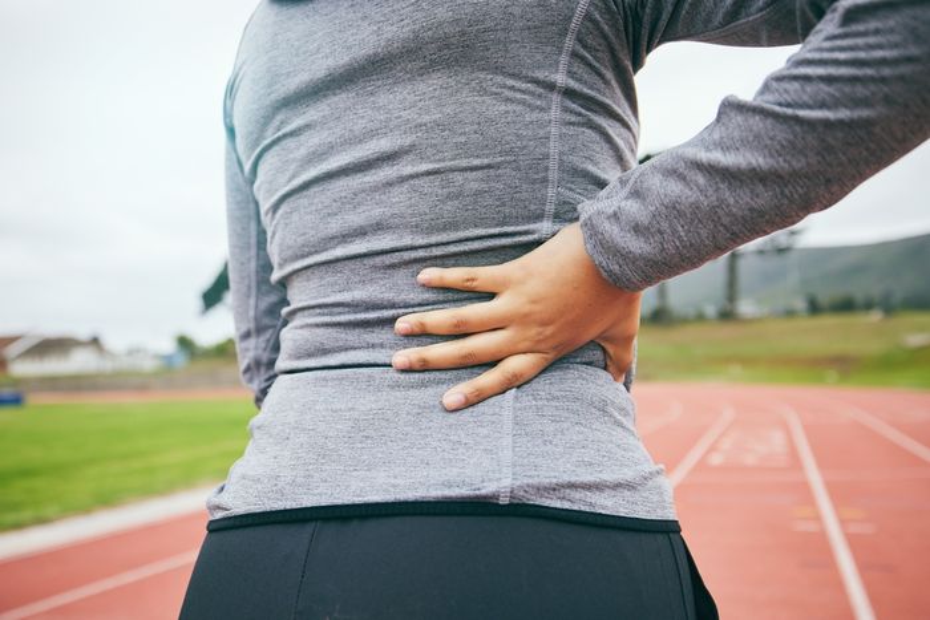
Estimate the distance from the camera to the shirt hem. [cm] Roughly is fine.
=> 71 cm
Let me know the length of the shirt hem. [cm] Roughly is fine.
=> 33 cm
